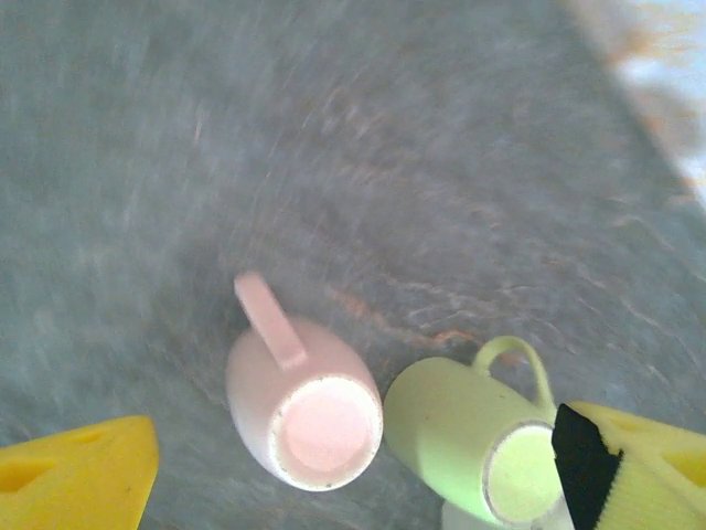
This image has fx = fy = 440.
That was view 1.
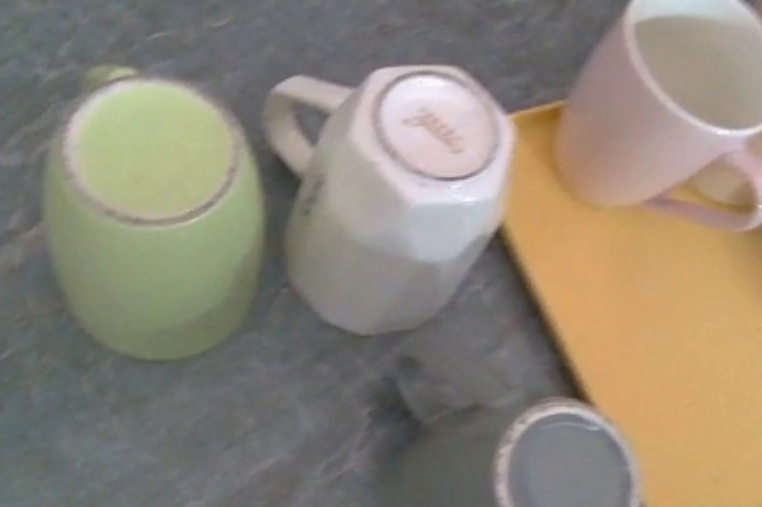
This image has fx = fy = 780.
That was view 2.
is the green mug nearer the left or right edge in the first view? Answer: Right.
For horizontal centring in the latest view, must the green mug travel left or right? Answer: Right.
